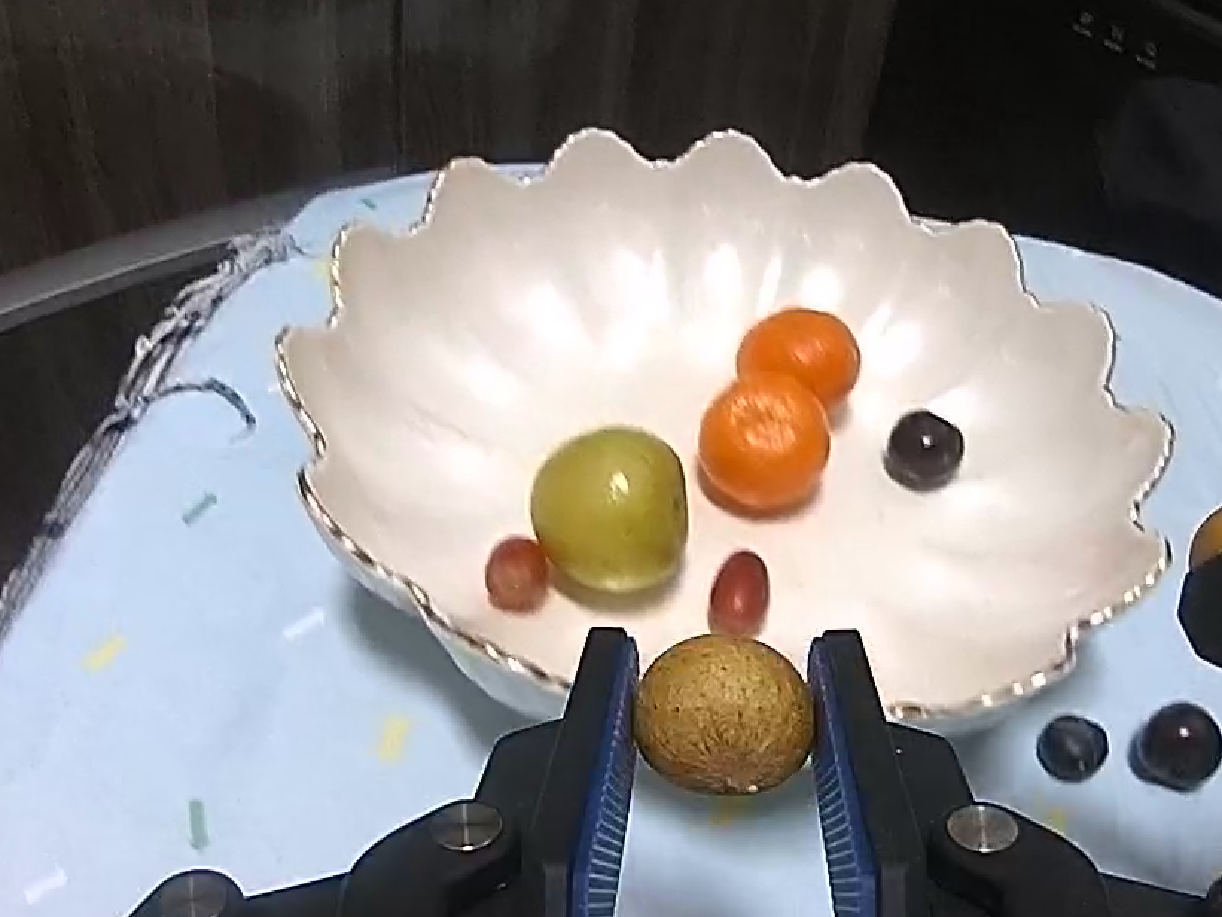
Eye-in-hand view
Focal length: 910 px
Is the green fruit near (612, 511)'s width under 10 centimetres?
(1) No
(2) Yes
(2)
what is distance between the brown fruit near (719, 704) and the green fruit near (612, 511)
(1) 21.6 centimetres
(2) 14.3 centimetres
(2)
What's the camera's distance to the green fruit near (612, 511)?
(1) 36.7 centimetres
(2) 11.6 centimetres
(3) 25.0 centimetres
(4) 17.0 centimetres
(3)
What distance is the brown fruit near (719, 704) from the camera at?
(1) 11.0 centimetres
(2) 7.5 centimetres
(1)
